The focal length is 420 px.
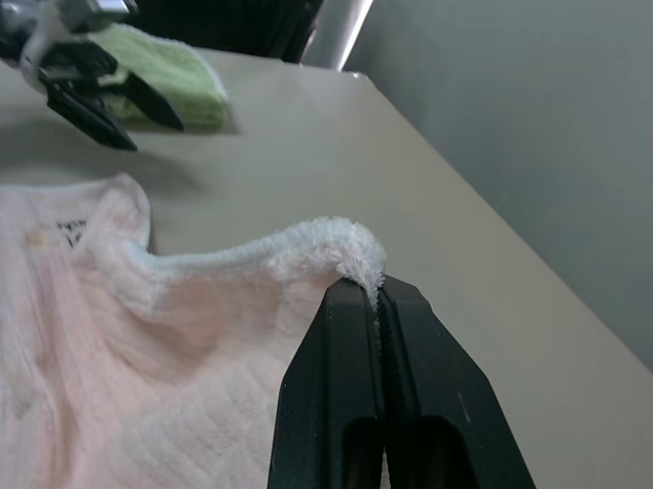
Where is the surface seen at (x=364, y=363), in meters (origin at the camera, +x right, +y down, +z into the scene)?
(0.006, 0.019, 0.065)

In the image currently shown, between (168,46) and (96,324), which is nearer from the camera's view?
(96,324)

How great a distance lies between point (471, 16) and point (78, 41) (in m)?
0.74

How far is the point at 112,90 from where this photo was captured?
38.4 cm

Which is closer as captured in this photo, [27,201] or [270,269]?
[270,269]

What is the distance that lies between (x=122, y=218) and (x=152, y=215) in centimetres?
2.7

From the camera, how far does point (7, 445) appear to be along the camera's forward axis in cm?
21.5

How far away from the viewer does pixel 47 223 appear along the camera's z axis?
13.16 inches

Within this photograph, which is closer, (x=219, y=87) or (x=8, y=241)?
(x=8, y=241)

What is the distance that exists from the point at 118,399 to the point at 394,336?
0.23 metres

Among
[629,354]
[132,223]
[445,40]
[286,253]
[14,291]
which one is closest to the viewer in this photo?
[286,253]

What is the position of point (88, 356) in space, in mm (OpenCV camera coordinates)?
(-154, 73, 264)

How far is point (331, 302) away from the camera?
7.8 centimetres

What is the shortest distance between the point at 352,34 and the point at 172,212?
2.645ft

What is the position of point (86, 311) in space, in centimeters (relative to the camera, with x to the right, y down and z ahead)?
(-16.9, 4.7, 28.8)

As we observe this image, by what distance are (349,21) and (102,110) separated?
0.80 meters

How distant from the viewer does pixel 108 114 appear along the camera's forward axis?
0.36 m

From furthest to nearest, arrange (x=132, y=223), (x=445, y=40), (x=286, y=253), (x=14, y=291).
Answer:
(x=445, y=40)
(x=132, y=223)
(x=14, y=291)
(x=286, y=253)

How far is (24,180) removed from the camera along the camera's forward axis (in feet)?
1.18

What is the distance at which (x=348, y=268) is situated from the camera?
0.09 m

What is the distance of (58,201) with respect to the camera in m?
0.35

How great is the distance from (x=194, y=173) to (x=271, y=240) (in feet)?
1.21

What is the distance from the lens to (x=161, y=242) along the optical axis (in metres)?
0.36
